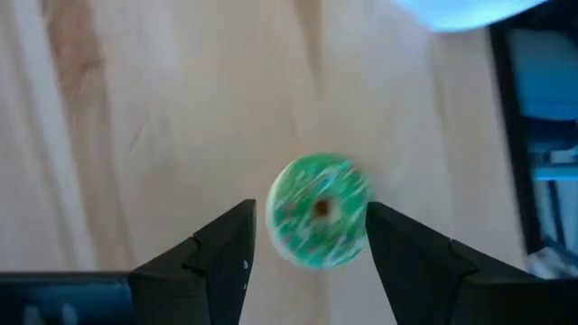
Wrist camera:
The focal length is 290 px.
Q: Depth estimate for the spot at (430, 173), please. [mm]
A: 174 mm
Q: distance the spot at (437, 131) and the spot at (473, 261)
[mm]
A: 130 mm
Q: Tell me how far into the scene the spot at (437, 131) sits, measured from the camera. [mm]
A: 176 mm
